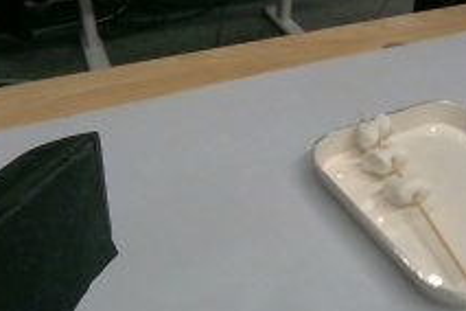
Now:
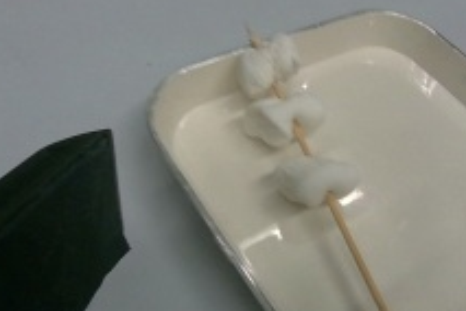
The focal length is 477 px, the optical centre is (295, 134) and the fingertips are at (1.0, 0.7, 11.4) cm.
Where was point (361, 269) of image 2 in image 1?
[438, 235]
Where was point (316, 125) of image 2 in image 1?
[405, 163]
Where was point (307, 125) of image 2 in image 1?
[400, 162]
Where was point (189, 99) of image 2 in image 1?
[330, 151]
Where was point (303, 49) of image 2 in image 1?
[394, 122]
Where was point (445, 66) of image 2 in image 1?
out of view
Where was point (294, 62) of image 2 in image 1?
[390, 129]
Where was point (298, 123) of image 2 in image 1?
[395, 161]
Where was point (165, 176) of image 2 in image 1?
[320, 191]
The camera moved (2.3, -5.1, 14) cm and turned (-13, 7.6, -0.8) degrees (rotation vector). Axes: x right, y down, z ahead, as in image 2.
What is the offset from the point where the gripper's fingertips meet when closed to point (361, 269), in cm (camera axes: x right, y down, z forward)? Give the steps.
Match in image 1: (438, 235)
Lens distortion: small
Corrected for the turn = (438, 235) rotated by (13, -7.6, 0.8) degrees = (368, 125)
Parallax in y = 125 - 269 = -144 px
Pixels from centre = 125 - 134 = -9 px
Depth = (focal length × move down - pixels from centre × move ahead) / parallax = (477 × (-5.1) - (-9) × 14) / (-144) = (-2432.7 - (-126)) / (-144) = -2306.7 / (-144) = 16.0 cm
Right of the camera = (x - centre x) × depth / focal length = (361 - 295) × 16.0 / 477 = 2.2 cm
Down from the camera = (y - centre y) × depth / focal length = (269 - 134) × 16.0 / 477 = 4.5 cm
From the fingertips = (right, down, depth) - fingertips = (2.2, 4.5, 16.0) - (1.0, 0.7, 11.4) = (1.2, 3.8, 4.6) cm
Is that point where the fingertips would close? no
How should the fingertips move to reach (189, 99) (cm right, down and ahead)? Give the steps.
Match in image 1: (330, 151)
Lens distortion: small
Corrected for the turn = (330, 151) rotated by (13, -7.6, 0.8) degrees = (267, 42)
Parallax in x = 267 - 189 = 78 px
Pixels from centre = 267 - 295 = -28 px
Depth = (focal length × move right - pixels from centre × move ahead) / parallax = (477 × 2.3 - (-28) × 14) / 78 = (1097.1 - (-392)) / 78 = 1489.1 / 78 = 19.1 cm
Right of the camera = (x - centre x) × depth / focal length = (189 - 295) × 19.1 / 477 = -4.2 cm
Down from the camera = (y - centre y) × depth / focal length = (99 - 134) × 19.1 / 477 = -1.4 cm
From the fingertips = (right, down, depth) - fingertips = (-4.2, -1.4, 19.1) - (1.0, 0.7, 11.4) = (-5.2, -2.1, 7.7) cm
Is that point where the fingertips would close? no
